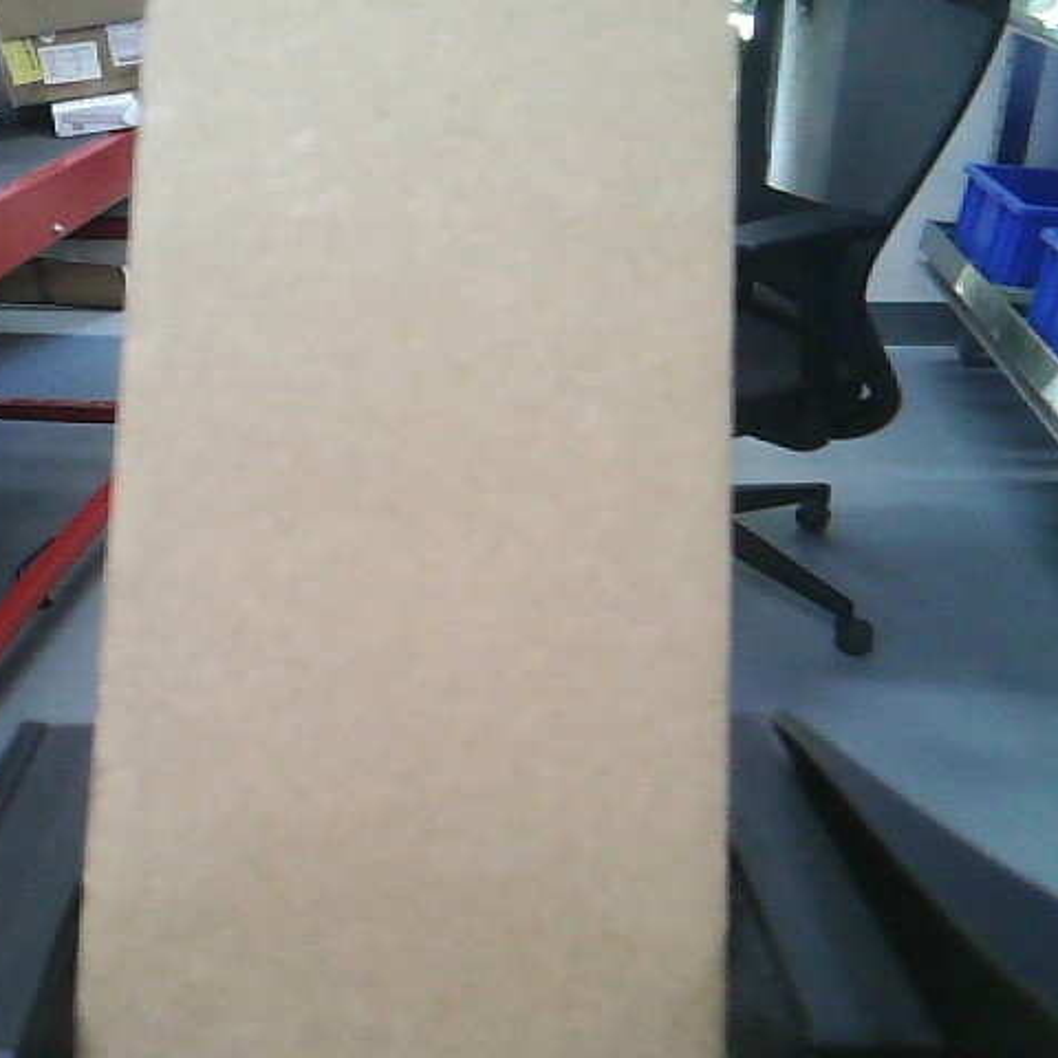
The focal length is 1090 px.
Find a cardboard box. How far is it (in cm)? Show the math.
Pixel: (413, 532)
Opposite edges: (110, 525), (727, 532)
Apparent size = √((727 − 110)² + (532 − 525)²) = 617 px
True size ≈ 4.6 cm
Depth = focal length × true size / apparent size = 1090 × 4.6 / 617 = 8.1 cm
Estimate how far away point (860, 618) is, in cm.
154.8
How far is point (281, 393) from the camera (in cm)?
8.3
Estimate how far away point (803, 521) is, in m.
1.858
